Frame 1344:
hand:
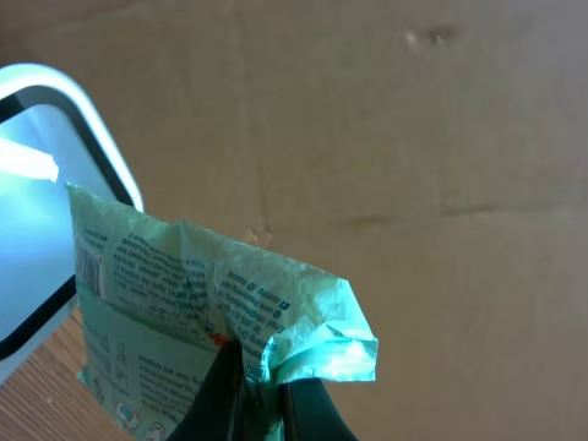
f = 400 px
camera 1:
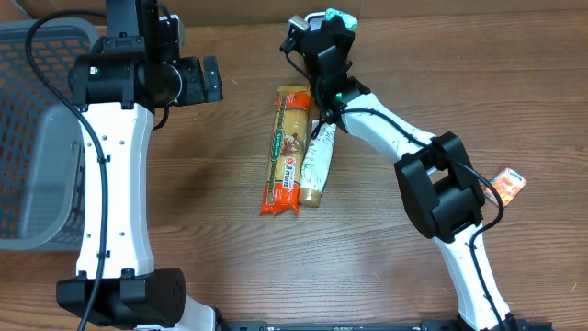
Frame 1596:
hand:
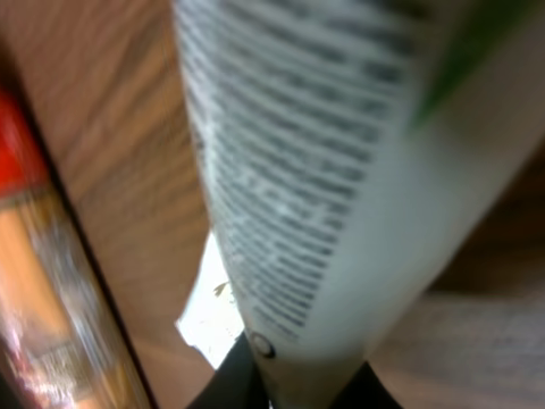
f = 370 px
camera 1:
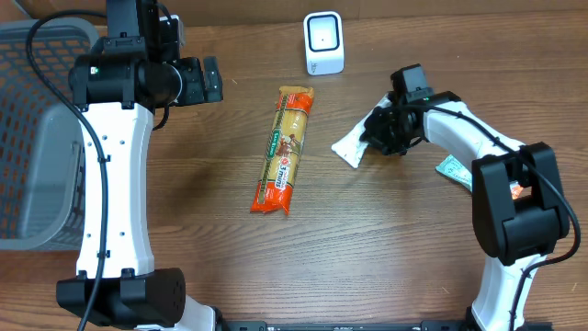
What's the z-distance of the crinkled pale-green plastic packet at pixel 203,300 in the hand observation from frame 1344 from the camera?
Approximately 9.1 centimeters.
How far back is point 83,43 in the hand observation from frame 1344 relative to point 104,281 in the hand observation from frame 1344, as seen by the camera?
Approximately 10.8 centimeters.
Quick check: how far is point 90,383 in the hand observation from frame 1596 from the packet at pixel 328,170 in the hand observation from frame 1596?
Approximately 19.9 centimeters.
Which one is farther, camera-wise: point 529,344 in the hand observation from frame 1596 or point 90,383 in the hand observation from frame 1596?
Point 90,383 in the hand observation from frame 1596.
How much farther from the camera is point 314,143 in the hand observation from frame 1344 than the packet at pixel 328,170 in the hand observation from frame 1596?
17.6 centimeters.
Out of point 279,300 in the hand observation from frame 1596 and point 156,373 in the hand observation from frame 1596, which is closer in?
Point 279,300 in the hand observation from frame 1596.
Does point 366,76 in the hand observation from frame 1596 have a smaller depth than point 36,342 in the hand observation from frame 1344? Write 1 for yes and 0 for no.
1
